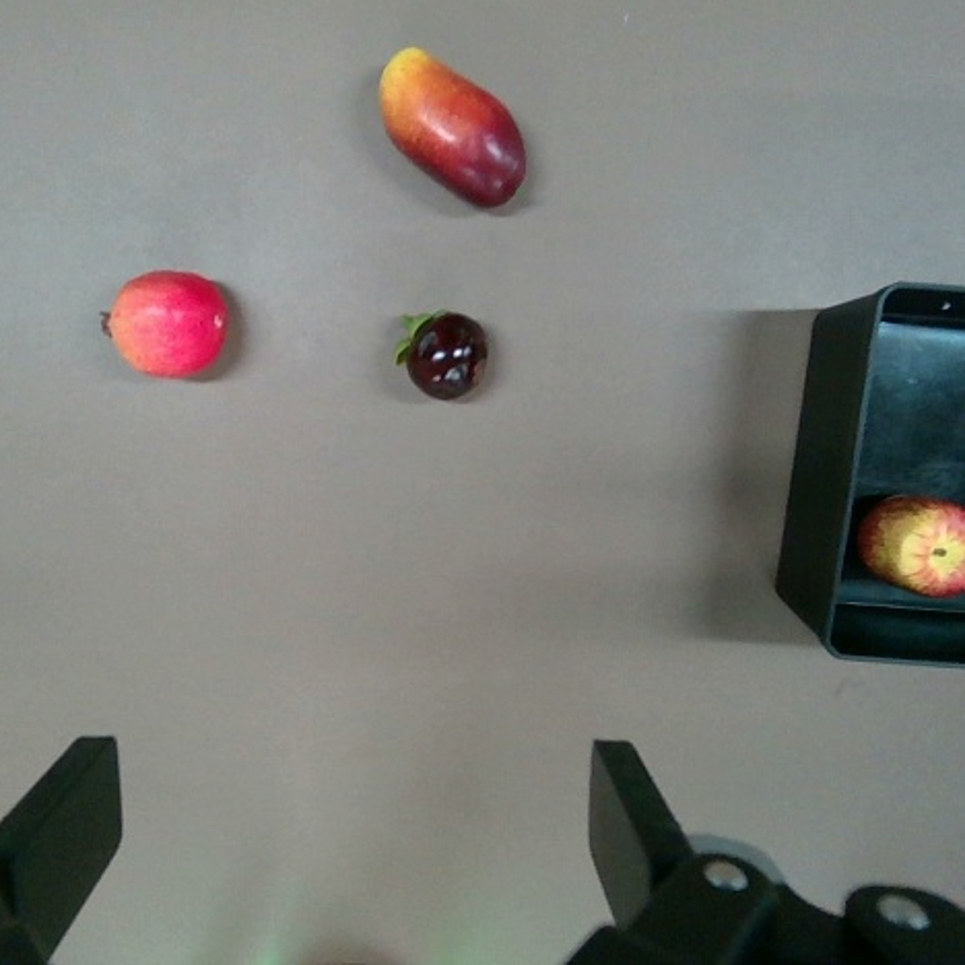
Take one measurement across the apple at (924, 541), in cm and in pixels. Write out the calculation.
True size ≈ 6.6 cm
Endpoints: (909, 589), (939, 499)
Size in the image = sqrt((939 - 909)^2 + (589 - 499)^2) = 95 px
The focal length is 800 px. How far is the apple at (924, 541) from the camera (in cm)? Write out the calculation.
Depth = focal length * true size / size in the image = 800 * 6.6 / 95 = 55.6 cm
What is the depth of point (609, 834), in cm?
13.7
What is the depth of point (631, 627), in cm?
62.6
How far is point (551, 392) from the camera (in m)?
0.600
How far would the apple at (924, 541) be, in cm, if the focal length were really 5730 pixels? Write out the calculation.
Depth = focal length * true size / size in the image = 5730 * 6.6 / 95 = 398.1 cm
